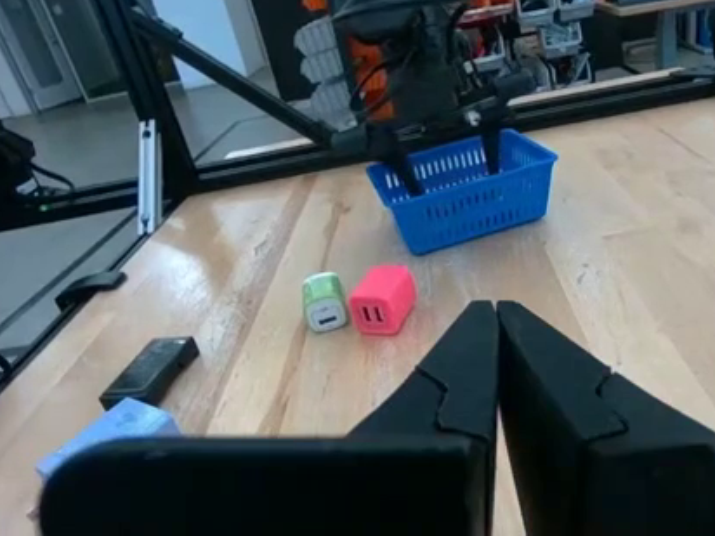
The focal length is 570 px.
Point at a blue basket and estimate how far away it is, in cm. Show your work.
Position in the image: (472, 205)
Edges: (391, 211), (553, 165)
Size in pixels = sqrt((553 - 391)^2 + (211 - 165)^2) = 168 px
Physical size: about 14.1 cm
Distance from the camera = focal length * physical size / size in pixels = 570 * 14.1 / 168 = 47.8 cm
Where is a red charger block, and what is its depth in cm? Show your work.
Position in the image: (384, 295)
Edges: (382, 266), (382, 333)
Size in pixels = 333 - 266 = 67 px
Physical size: about 4.7 cm
Distance from the camera = focal length * physical size / size in pixels = 570 * 4.7 / 67 = 40.0 cm
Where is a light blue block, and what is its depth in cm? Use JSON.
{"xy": [132, 420], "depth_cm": 31.2}
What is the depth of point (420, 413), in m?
0.063
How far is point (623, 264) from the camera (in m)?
0.413
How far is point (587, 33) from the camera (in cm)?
213.6
